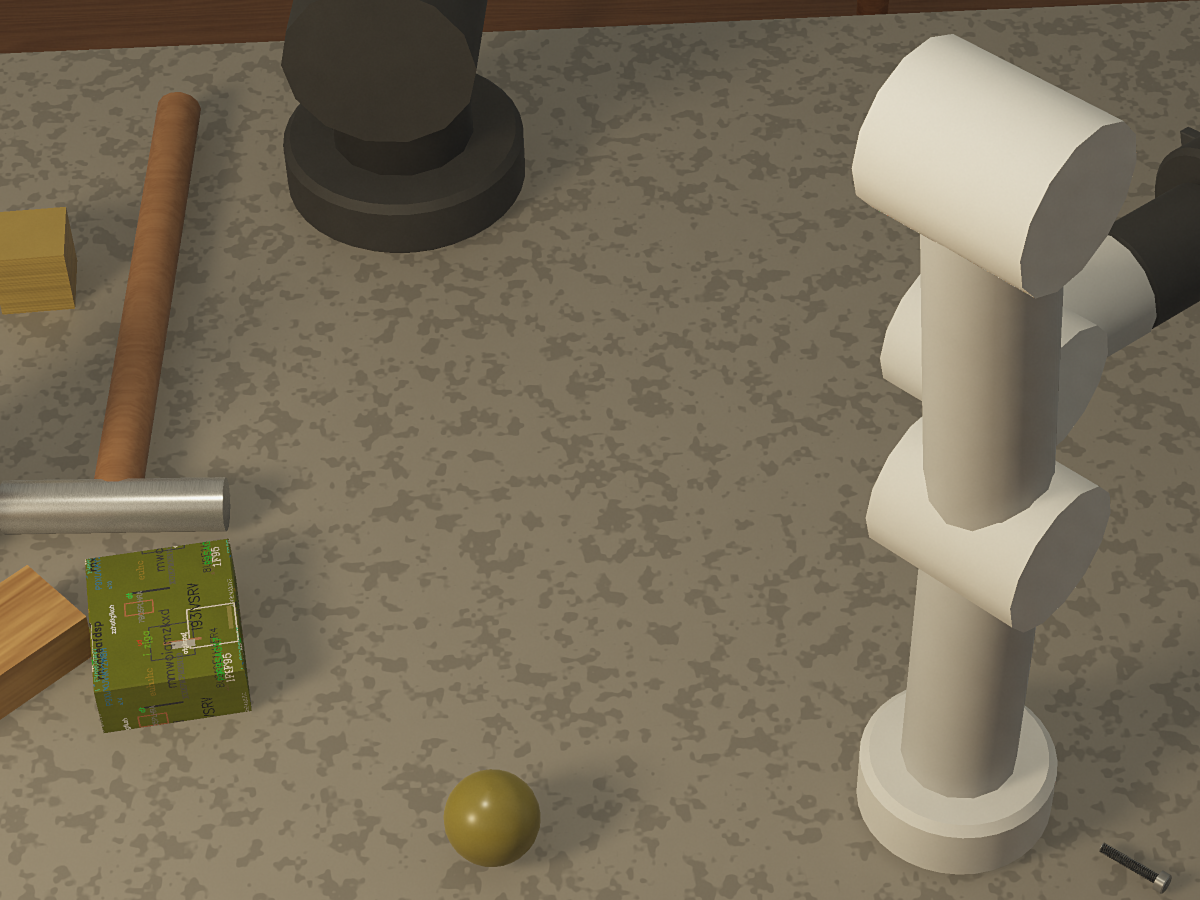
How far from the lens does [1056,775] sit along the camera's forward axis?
3.997ft

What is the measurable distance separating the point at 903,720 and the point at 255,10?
180.6 centimetres

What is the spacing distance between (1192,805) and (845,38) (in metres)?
0.573

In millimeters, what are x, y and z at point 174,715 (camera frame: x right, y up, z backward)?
(-197, -123, -1283)

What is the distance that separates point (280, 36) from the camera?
2.843m

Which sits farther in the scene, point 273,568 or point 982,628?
point 273,568

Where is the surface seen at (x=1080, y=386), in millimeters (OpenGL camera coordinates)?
(207, 27, -1188)

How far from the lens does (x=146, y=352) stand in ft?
4.675

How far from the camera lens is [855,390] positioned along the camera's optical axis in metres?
1.430

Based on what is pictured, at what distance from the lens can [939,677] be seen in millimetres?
1154

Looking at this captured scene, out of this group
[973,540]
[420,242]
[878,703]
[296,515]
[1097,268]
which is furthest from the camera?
[420,242]

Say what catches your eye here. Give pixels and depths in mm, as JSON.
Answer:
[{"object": "box", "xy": [166, 636], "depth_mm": 1282}, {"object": "bolt", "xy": [1138, 868], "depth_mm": 1213}]

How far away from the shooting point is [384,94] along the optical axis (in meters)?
1.440

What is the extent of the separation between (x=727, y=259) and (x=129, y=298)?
321 millimetres

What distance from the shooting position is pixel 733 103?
5.227 ft

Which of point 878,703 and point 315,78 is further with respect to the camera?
point 315,78

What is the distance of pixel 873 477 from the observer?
4.551 feet

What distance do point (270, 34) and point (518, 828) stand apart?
1773 mm
